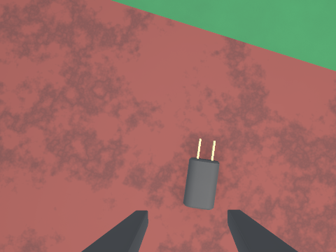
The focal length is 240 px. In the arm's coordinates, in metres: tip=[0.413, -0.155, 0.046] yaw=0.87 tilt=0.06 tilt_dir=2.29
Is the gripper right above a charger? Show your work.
Charger: pixel (201, 181)
Where the gripper would land: (187, 198)
Gap right in the image ≈ 0.013 m
Gap up in the image ≈ 0.015 m
Image right, in the arm's axes = (cos(yaw), sin(yaw)) = (cos(0.87), sin(0.87)) = (0.645, 0.764)
Image up, in the arm's axes = (-sin(yaw), cos(yaw)) = (-0.764, 0.645)
Move = gap right * image right + gap up * image up = 0.013 * (0.645, 0.764) + 0.015 * (-0.764, 0.645) = (-0.003, 0.020) m
Target = tip + move = (0.413, -0.155) + (-0.003, 0.020) = (0.410, -0.135) m
Distance to move = sqrt((-0.003)^2 + 0.020^2) = 0.02022 m
Lined up (within 0.02 m)? 0.02022 >= 0.02, so no
